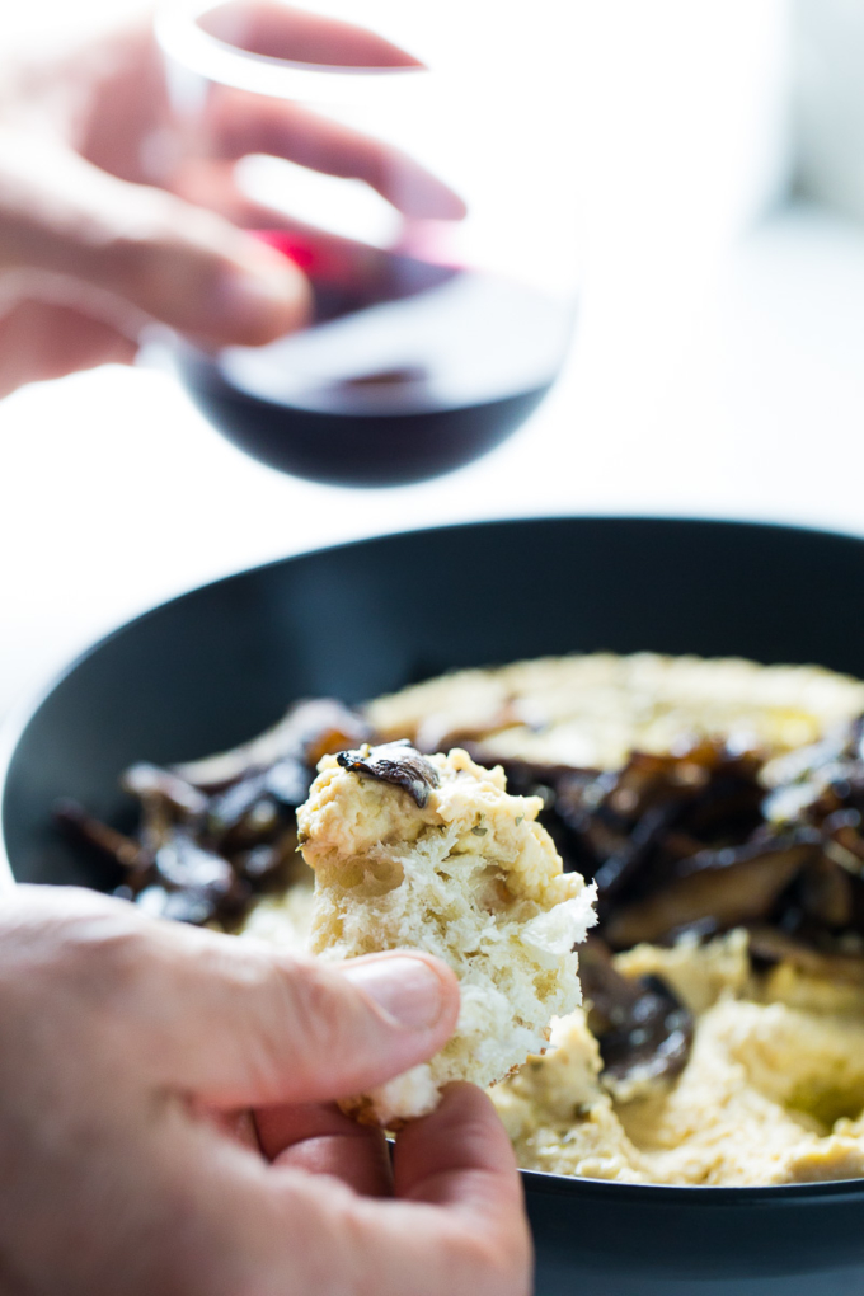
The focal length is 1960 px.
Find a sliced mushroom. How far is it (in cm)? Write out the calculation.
Location: (713, 892)
Edges: (606, 935), (816, 850)
Span in pixels = sqrt((816 - 606)^2 + (935 - 850)^2) = 227 px
Actual span ≈ 5.4 cm
Depth = focal length * actual span / span in pixels = 1960 * 5.4 / 227 = 46.6 cm
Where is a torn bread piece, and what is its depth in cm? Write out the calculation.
Location: (446, 902)
Edges: (369, 747), (521, 1062)
Span in pixels = sqrt((521 - 369)^2 + (1062 - 747)^2) = 350 px
Actual span ≈ 5.8 cm
Depth = focal length * actual span / span in pixels = 1960 * 5.8 / 350 = 32.5 cm
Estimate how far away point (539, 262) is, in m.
0.510
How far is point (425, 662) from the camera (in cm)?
56.0
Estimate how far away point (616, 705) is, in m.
0.544
